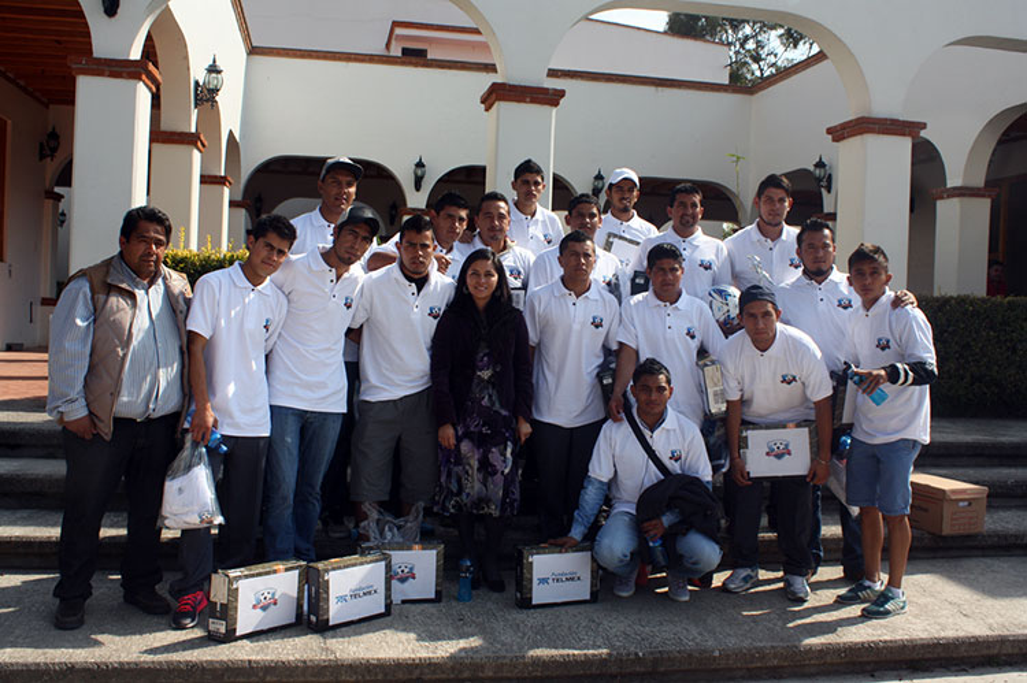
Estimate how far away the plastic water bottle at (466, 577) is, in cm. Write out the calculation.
Edge pixels: (466, 557), (464, 602)
True size ≈ 21.6 cm
Size in the image = √((466 - 464)² + (602 - 557)²) = 45 px
Focal length ≈ 810 px
Distance from the camera = focal length × true size / size in the image = 810 × 21.6 / 45 = 388.8 cm
